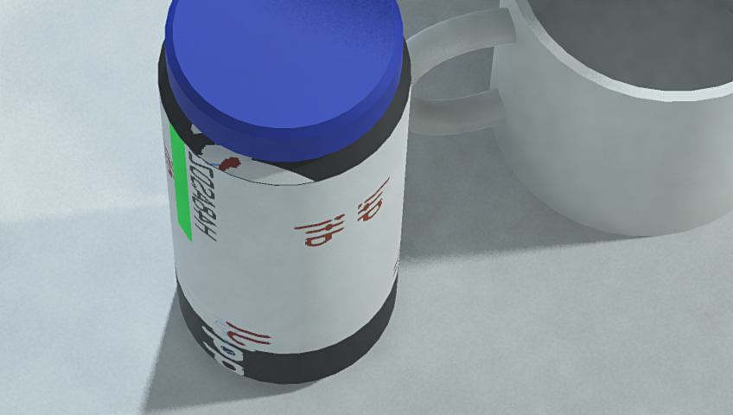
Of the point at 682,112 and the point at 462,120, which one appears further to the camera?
the point at 462,120

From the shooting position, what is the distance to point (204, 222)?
2.344 ft

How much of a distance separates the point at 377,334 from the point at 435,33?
86 millimetres

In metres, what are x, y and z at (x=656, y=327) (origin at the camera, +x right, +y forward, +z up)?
(0.081, 0.803, -0.033)

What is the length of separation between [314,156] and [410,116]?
0.121m

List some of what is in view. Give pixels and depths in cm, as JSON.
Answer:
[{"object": "mug", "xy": [593, 118], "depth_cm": 76.3}]

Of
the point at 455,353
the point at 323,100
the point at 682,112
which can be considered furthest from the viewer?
the point at 455,353

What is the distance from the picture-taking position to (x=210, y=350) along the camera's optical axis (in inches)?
30.97

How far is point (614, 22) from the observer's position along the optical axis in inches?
33.16

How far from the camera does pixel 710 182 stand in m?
0.793

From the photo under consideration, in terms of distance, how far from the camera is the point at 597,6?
845 mm

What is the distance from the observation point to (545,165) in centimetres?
80.1

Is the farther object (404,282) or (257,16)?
(404,282)

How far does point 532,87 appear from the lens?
0.774 meters

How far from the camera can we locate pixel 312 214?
2.283 ft

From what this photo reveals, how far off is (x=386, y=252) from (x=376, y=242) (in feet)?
0.050

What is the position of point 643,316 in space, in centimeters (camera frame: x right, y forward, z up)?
(7.7, 80.5, -3.0)

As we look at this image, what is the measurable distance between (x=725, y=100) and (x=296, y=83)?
135 mm
